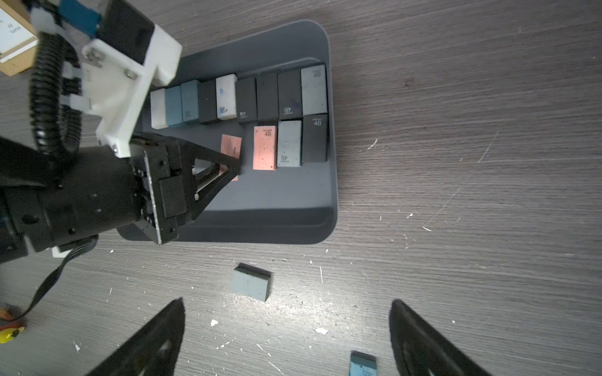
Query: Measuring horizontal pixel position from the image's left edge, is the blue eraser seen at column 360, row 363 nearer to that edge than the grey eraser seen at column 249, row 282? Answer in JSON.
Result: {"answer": "no"}
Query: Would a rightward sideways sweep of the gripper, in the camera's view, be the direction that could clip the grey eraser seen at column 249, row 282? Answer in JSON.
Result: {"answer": "no"}
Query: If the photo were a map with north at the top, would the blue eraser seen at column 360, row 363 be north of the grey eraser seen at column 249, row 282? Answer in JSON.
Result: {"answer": "no"}
